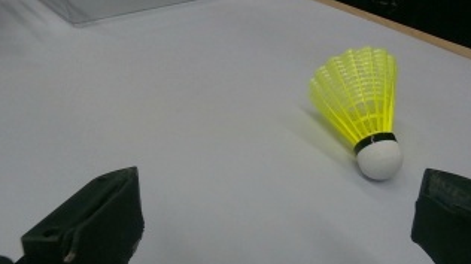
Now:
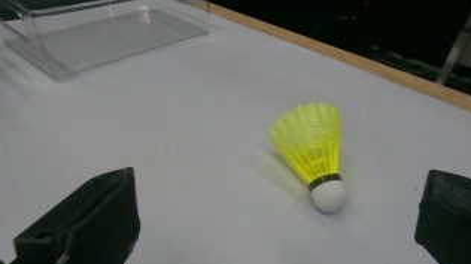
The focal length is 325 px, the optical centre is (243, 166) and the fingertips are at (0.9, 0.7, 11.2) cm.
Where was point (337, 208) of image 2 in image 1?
[388, 176]
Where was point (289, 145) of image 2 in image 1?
[334, 97]
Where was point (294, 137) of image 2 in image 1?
[341, 88]
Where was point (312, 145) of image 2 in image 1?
[362, 97]
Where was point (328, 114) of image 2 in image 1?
[384, 62]
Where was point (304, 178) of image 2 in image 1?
[350, 138]
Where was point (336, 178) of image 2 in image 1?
[389, 138]
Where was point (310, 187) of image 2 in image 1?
[357, 149]
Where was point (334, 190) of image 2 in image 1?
[386, 152]
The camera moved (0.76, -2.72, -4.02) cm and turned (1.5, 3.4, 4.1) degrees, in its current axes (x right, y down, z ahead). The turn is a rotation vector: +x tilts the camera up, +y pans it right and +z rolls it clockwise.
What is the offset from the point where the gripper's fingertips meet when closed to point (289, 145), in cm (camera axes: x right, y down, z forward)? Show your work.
Match in image 1: (334, 97)
Lens distortion: small
Without the rotation = (334, 97) rotated by (-1.5, -3.4, -4.1) degrees = (308, 101)
Disparity in y = 101 − 145 = -44 px
Pixels from centre = 101 − 166 = -65 px
Depth = (focal length × move down − pixels from centre × move ahead) ÷ disparity = (325 × (-2.72) − (-65) × (-4.02)) ÷ (-44) = (-884 − 261.3) ÷ (-44) = -1145.3 ÷ (-44) = 26.0 cm
Right of the camera = (x − centre x) × depth ÷ focal length = (289 − 243) × 26.0 ÷ 325 = 3.7 cm
Down from the camera = (y − centre y) × depth ÷ focal length = (145 − 166) × 26.0 ÷ 325 = -1.7 cm
From the fingertips = (right, down, depth) − fingertips = (3.7, -1.7, 26.0) − (0.9, 0.7, 11.2) = (2.8, -2.4, 14.8) cm
Between the fingers? no
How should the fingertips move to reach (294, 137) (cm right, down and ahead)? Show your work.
Match in image 1: (341, 88)
Lens distortion: small
Without the rotation = (341, 88) rotated by (-1.5, -3.4, -4.1) degrees = (314, 92)
Disparity in y = 92 − 137 = -45 px
Pixels from centre = 92 − 166 = -74 px
Depth = (focal length × move down − pixels from centre × move ahead) ÷ disparity = (325 × (-2.72) − (-74) × (-4.02)) ÷ (-45) = (-884 − 297.48) ÷ (-45) = -1181.48 ÷ (-45) = 26.3 cm
Right of the camera = (x − centre x) × depth ÷ focal length = (294 − 243) × 26.3 ÷ 325 = 4.1 cm
Down from the camera = (y − centre y) × depth ÷ focal length = (137 − 166) × 26.3 ÷ 325 = -2.3 cm
From the fingertips = (right, down, depth) − fingertips = (4.1, -2.3, 26.3) − (0.9, 0.7, 11.2) = (3.2, -3.0, 15.1) cm
Between the fingers? no
